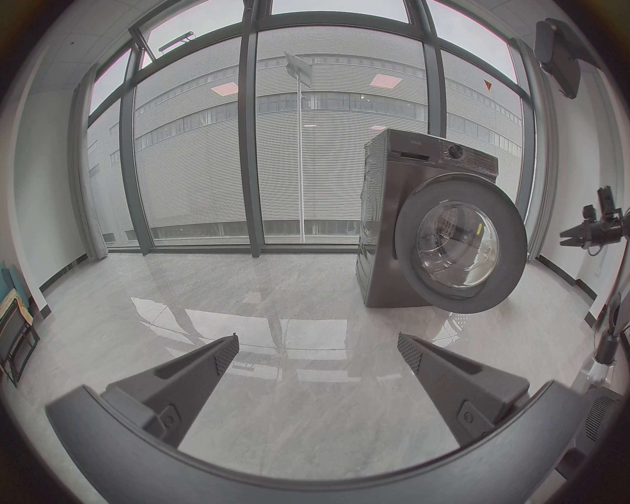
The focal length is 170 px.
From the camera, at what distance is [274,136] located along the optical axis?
1.150 meters

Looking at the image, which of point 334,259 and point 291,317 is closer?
point 291,317

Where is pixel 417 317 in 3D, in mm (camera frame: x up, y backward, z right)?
(-348, -783, 544)

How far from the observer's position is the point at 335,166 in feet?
4.079

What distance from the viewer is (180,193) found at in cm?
132.5

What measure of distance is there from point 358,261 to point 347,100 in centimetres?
120.5

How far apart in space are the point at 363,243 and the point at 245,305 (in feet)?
2.470

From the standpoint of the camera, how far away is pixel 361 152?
118.4cm

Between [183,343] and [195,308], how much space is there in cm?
25.4

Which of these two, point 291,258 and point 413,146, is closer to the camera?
point 413,146

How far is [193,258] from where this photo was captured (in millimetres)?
1415

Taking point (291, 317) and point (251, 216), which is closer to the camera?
point (291, 317)

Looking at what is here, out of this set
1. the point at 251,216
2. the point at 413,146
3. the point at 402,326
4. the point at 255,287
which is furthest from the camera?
the point at 251,216

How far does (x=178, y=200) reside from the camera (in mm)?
1356

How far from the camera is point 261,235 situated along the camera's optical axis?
1.452 m

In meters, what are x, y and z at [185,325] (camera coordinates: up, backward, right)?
(-0.393, -0.722, -0.680)

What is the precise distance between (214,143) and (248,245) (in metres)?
0.949

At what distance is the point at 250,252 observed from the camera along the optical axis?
4.873ft

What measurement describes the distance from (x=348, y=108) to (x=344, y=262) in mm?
1206

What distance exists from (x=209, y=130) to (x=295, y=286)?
4.722ft

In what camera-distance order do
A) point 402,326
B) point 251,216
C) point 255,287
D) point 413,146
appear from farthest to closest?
point 251,216
point 255,287
point 402,326
point 413,146

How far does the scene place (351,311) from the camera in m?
0.857

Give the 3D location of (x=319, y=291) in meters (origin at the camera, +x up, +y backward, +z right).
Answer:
(-0.242, -1.017, 0.027)
